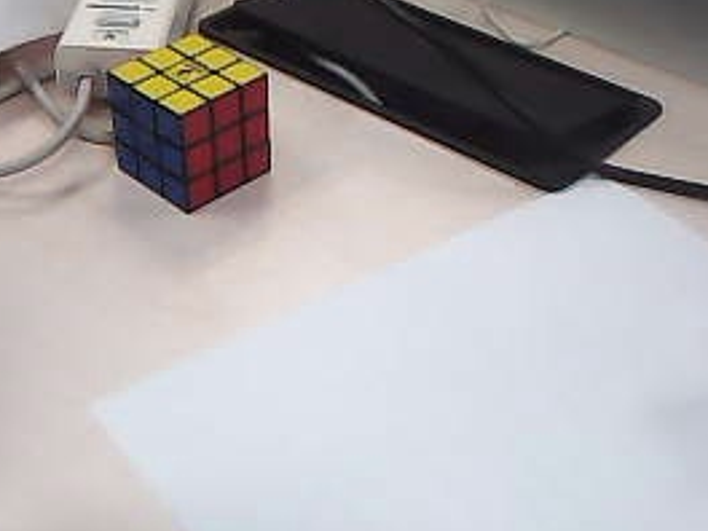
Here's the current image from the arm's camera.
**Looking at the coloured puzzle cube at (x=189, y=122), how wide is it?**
approximately 8.7 cm

